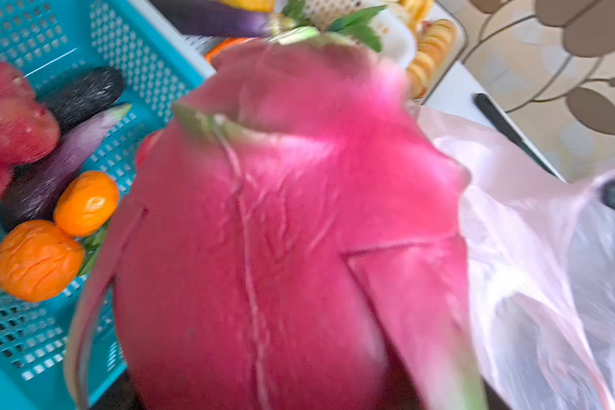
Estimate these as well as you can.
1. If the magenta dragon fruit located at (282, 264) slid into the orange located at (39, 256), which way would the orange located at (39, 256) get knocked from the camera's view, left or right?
left
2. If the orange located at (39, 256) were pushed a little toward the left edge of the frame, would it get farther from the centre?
yes
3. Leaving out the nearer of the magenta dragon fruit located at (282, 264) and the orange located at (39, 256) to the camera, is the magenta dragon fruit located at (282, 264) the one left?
no
